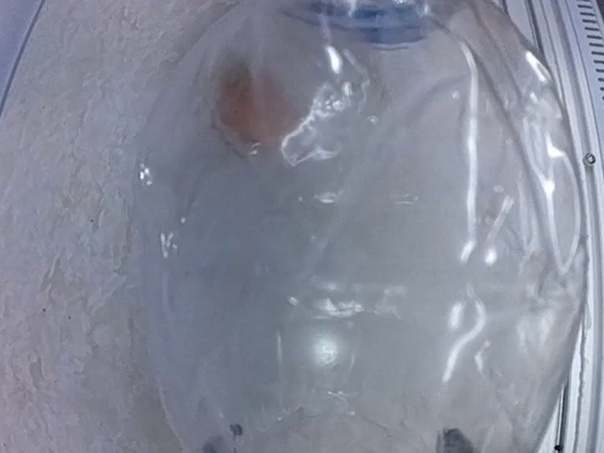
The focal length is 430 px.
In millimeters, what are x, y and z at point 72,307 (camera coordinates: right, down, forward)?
(-261, 89, 433)

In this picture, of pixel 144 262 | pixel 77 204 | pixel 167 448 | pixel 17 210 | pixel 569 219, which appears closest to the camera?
pixel 569 219

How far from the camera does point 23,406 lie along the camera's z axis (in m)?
0.427

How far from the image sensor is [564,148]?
1.087ft

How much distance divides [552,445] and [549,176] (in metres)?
0.234

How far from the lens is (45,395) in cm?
42.0

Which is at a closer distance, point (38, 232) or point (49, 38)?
point (38, 232)

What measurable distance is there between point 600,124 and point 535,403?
0.260 metres

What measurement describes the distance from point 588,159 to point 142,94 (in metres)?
0.479

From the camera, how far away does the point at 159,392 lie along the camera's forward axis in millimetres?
382

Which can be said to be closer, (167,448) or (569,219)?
(569,219)

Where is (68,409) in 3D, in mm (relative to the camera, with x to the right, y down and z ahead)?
(-268, 203, 407)

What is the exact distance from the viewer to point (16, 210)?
0.496 m

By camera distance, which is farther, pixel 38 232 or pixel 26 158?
pixel 26 158

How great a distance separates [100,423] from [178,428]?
0.335 ft

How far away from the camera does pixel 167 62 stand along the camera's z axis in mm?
474

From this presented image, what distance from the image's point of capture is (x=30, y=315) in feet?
1.475

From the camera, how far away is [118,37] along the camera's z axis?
515mm

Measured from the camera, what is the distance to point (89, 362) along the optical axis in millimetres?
411

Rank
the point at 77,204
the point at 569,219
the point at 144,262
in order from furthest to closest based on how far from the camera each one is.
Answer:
the point at 77,204, the point at 144,262, the point at 569,219

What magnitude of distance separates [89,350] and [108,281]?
0.262 ft

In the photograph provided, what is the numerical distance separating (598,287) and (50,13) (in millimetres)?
855

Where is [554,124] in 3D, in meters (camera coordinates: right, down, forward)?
(0.229, -0.096, 0.338)
